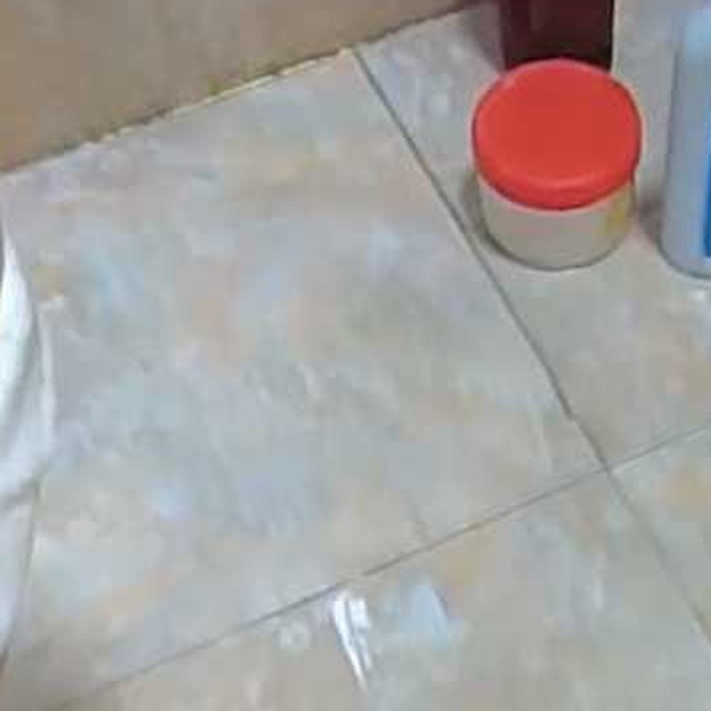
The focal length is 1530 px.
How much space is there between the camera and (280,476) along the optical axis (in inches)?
28.30

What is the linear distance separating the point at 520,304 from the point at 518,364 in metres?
0.037

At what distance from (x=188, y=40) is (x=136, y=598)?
0.309 meters

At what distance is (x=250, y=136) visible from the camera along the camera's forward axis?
0.836m

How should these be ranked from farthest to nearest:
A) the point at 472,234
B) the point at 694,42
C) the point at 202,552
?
the point at 472,234 > the point at 202,552 > the point at 694,42

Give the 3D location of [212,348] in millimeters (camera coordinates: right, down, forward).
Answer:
(-70, -3, 765)

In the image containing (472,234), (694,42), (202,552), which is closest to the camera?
(694,42)

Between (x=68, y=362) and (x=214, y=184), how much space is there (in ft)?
0.412

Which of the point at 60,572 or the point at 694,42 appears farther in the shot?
the point at 60,572

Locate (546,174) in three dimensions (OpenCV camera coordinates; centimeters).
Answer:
(8.8, -8.4, 70.9)

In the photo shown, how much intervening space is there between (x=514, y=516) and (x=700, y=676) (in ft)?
0.364

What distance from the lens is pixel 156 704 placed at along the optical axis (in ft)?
2.155

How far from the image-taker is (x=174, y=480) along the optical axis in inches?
28.47

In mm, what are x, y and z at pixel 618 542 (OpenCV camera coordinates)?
(117, 84, 676)

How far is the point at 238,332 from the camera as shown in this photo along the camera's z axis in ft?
2.522

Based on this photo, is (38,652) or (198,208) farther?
(198,208)

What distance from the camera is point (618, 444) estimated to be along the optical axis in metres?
0.702

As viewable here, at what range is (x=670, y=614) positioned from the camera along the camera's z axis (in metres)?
0.655

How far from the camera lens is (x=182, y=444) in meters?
0.733

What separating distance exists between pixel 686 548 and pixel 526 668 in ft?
0.297

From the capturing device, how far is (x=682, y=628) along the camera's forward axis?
0.651 meters

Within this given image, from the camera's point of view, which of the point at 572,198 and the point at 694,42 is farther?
the point at 572,198

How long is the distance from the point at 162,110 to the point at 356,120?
0.106m
